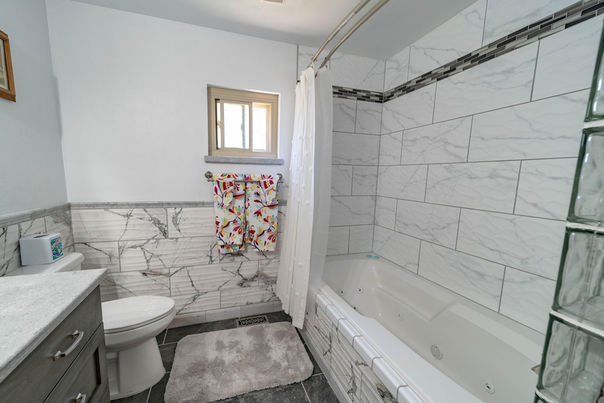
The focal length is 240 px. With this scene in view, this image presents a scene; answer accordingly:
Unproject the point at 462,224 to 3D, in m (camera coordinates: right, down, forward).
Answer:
(0.96, 0.14, 1.51)

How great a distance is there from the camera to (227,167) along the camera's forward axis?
5.91 feet

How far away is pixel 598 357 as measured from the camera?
13.6 inches

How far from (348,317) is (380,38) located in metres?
1.90

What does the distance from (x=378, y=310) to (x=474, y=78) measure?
1636 mm

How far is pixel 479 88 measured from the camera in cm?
145

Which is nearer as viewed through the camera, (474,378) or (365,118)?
(474,378)

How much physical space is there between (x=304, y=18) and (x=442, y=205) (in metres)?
1.52

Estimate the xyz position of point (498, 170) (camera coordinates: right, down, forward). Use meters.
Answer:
(1.03, -0.16, 1.35)

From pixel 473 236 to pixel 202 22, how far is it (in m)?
2.21

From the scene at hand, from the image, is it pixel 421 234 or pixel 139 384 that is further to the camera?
pixel 421 234

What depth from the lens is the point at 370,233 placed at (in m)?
2.24

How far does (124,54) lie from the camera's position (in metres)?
1.53

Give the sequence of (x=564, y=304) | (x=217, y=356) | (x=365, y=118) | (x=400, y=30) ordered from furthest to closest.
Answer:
1. (x=365, y=118)
2. (x=400, y=30)
3. (x=217, y=356)
4. (x=564, y=304)

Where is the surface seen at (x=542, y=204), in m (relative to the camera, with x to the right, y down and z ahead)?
(1.10, 0.02, 1.18)

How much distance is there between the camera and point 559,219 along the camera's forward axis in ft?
3.68

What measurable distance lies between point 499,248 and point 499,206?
22 cm

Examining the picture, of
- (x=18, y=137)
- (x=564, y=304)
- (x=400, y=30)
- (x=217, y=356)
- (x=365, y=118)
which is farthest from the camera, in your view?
(x=365, y=118)

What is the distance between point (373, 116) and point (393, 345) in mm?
1765

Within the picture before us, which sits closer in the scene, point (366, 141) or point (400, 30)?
point (400, 30)

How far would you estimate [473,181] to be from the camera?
146cm

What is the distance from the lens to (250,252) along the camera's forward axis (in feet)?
6.29

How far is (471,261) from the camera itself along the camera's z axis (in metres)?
1.45
